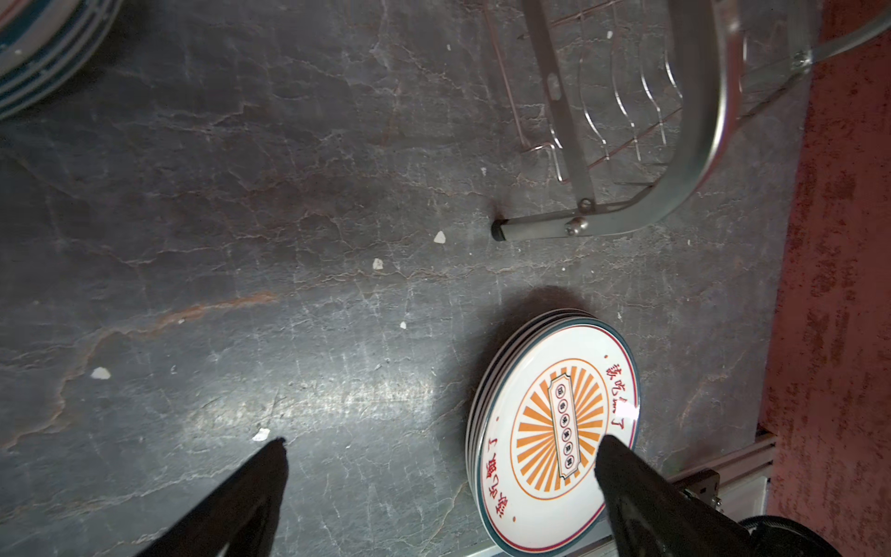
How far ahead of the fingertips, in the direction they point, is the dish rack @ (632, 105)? 0.28 m
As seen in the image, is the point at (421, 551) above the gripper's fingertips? no
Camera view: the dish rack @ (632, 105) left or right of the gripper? right
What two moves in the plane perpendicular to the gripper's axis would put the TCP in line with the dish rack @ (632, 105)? right: 0.19 m, up: 0.09 m
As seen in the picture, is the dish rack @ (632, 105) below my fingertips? no
